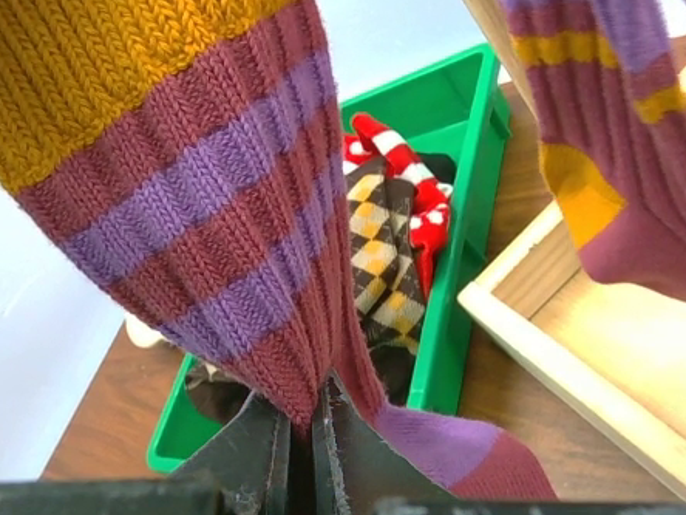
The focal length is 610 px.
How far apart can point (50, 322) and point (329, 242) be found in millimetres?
699

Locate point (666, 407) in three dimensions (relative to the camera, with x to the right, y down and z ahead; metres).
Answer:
(0.167, 0.078, 0.317)

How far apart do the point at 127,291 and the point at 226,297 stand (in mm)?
16

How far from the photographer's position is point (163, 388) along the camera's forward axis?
0.619 meters

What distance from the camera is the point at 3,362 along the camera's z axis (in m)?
0.670

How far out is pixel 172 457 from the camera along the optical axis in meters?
0.465

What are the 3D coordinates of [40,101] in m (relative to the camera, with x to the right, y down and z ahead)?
(-0.043, -0.022, 0.085)

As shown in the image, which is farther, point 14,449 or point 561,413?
point 14,449

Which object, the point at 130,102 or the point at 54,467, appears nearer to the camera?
the point at 130,102

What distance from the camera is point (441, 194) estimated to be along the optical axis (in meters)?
0.415

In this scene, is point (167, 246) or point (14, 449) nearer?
point (167, 246)

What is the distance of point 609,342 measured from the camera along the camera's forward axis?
35.6 centimetres

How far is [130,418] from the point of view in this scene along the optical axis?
62.3 centimetres

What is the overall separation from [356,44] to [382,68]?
1.48 inches

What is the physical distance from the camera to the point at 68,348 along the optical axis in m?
0.726

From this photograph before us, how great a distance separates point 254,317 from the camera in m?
0.099

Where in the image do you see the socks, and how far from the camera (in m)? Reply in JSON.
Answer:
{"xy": [189, 204], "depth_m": 0.091}

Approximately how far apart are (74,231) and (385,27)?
57.8 cm
